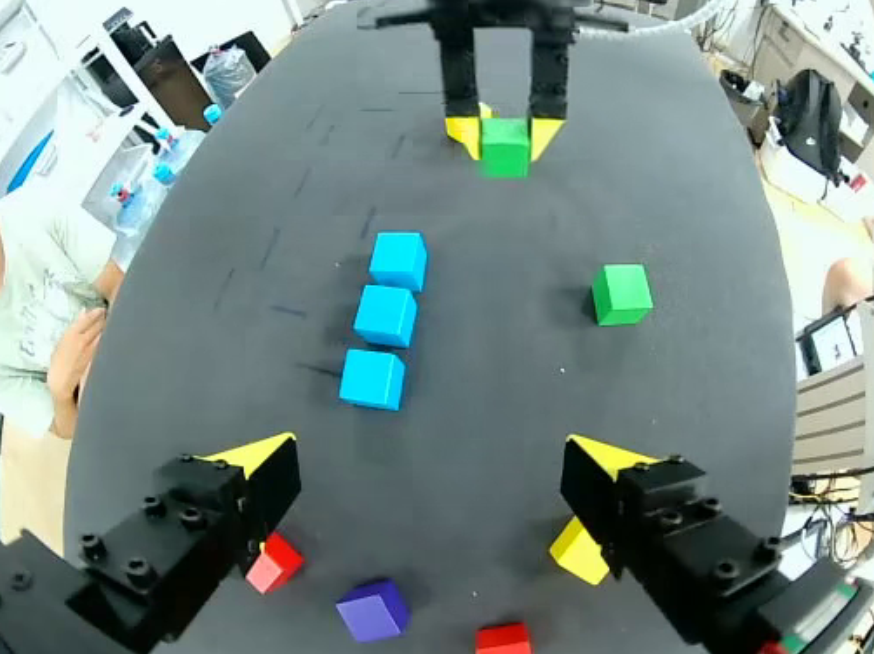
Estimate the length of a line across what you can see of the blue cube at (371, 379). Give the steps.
Actual span ≈ 3.2 cm
Edges: (368, 405), (376, 352)
Span in pixels = √((376 − 368)² + (405 − 352)²) = 54 px
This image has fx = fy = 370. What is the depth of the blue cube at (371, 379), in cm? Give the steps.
Depth = focal length × actual span ÷ span in pixels = 370 × 3.2 ÷ 54 = 21.9 cm
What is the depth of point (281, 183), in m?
0.325
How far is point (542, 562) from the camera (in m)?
0.174
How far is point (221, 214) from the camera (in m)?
0.324
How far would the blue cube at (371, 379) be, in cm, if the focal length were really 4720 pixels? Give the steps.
Depth = focal length × actual span ÷ span in pixels = 4720 × 3.2 ÷ 54 = 279.7 cm
